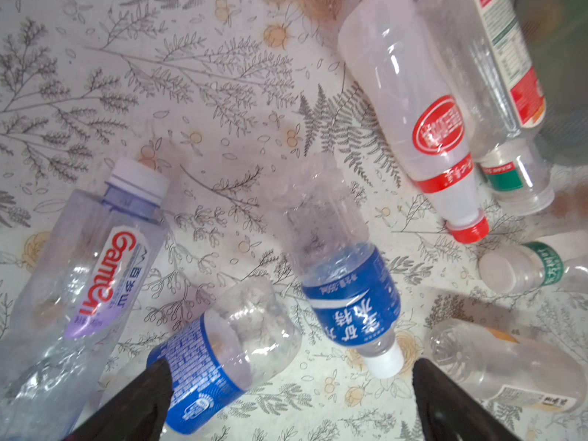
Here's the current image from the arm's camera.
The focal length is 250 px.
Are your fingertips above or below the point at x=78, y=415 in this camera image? In the camera image, the fingertips are above the point at x=78, y=415.
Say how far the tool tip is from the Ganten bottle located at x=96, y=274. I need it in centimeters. Looks like 12.1 cm.
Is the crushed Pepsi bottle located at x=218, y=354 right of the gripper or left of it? Left, as far as I can tell.
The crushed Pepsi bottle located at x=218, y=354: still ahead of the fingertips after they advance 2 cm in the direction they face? yep
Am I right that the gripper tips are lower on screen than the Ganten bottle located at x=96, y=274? Yep.
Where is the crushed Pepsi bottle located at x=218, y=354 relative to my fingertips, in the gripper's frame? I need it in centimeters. It's 4.3 cm to the left, 3.9 cm down and 3.9 cm forward in the gripper's frame.
